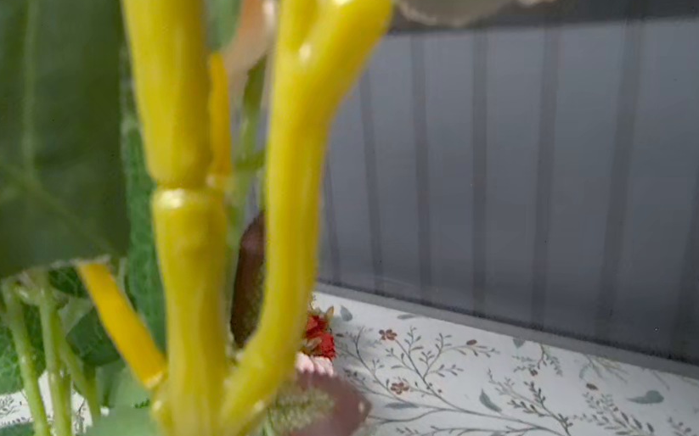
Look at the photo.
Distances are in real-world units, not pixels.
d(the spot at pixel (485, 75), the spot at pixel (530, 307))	9.0 inches
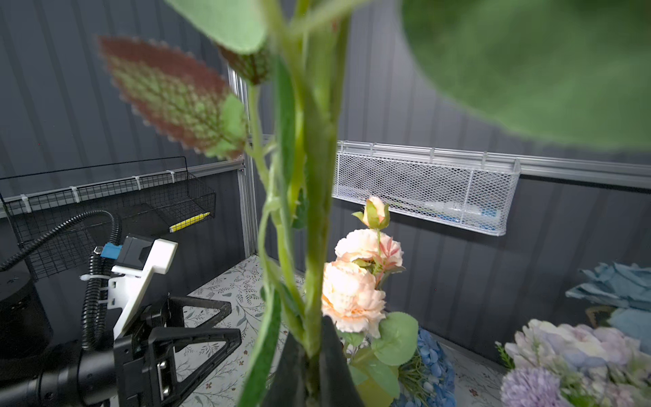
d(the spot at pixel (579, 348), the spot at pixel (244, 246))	38.1 inches
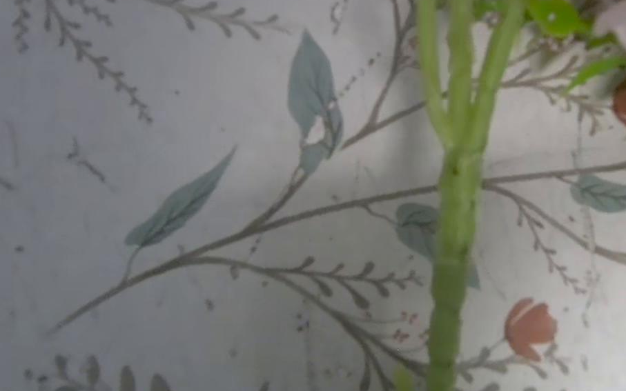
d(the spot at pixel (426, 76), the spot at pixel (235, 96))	1.7 inches
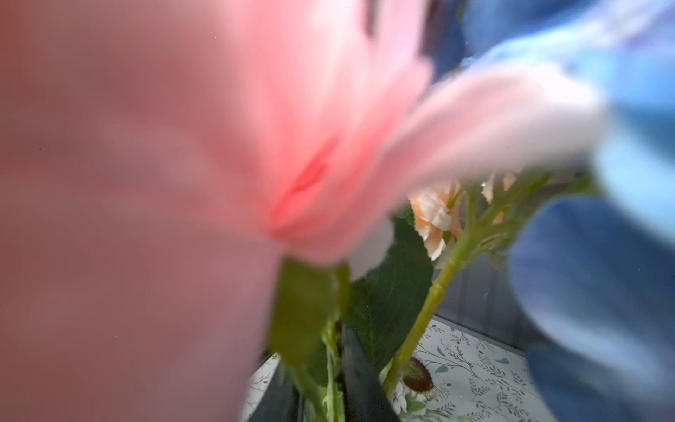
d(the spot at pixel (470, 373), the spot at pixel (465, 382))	1.0 inches
